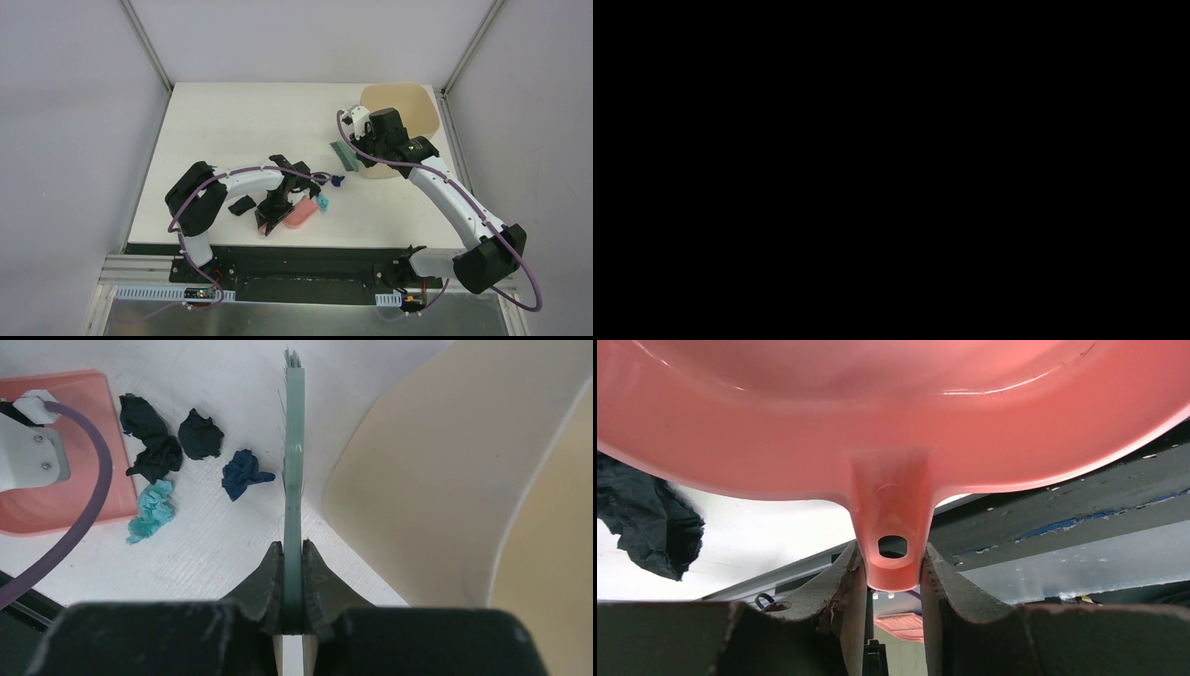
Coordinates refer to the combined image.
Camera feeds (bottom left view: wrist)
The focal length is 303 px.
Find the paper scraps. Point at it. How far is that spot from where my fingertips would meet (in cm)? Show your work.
Where the fingertips would meet: at (294, 547), depth ≈ 14.9 cm
Paper scraps: at (200, 434), depth ≈ 29.2 cm
Forward = object depth - fingertip depth = 29.2 - 14.9 = 14.3 cm
Right of the fingertips ≈ -9.2 cm
Down from the fingertips ≈ -9.1 cm
Straight-line distance = sqrt(forward^2 + right^2 + down^2) = sqrt(14.3^2 + (-9.2)^2 + (-9.1)^2) = 19.3 cm
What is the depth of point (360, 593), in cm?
35.9
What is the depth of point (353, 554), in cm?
35.1
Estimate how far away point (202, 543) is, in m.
0.33
